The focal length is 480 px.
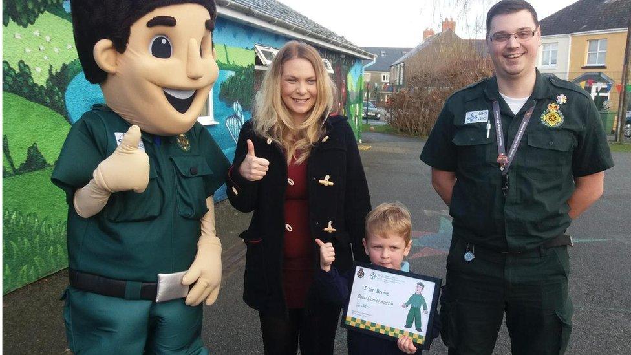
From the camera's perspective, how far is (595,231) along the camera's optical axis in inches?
251

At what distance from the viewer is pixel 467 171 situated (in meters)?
2.38

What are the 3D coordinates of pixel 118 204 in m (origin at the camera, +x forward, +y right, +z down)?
(2.00, -0.82, 0.11)

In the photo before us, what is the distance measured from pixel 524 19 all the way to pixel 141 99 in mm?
1762

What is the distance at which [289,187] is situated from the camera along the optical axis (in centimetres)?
237

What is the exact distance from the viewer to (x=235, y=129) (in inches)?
316

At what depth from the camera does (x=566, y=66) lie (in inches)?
1156

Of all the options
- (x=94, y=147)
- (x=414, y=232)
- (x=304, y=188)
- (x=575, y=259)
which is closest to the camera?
(x=94, y=147)

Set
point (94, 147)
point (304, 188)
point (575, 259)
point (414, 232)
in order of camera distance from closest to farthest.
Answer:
point (94, 147) → point (304, 188) → point (575, 259) → point (414, 232)

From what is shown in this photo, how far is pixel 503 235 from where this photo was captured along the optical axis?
2254 millimetres

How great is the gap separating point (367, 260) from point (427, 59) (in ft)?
62.2

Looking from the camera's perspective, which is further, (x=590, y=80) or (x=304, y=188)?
(x=590, y=80)

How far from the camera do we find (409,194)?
8883mm

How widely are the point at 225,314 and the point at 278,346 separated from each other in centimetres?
165

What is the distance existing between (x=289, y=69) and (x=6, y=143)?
9.79 feet

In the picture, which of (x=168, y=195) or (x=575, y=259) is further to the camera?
(x=575, y=259)

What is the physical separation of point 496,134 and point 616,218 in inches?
239

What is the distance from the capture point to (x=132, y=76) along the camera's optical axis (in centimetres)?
204

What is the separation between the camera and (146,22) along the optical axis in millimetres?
2033

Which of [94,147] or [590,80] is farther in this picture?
[590,80]

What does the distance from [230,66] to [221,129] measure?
38.9 inches

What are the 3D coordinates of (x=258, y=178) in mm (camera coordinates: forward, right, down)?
(2229, -264, 3)

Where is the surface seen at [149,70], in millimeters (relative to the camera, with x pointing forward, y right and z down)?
(2025, -698, -450)
